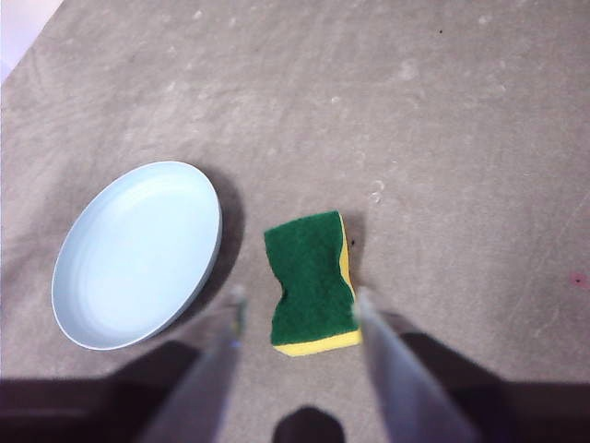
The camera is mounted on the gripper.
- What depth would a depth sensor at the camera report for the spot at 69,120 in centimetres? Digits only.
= 62.7
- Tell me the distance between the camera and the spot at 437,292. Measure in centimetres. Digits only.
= 30.3
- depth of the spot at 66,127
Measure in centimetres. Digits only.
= 61.9
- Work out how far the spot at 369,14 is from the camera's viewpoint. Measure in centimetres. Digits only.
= 47.5
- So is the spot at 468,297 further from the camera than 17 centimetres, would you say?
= Yes.
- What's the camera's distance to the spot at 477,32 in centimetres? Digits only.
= 39.9
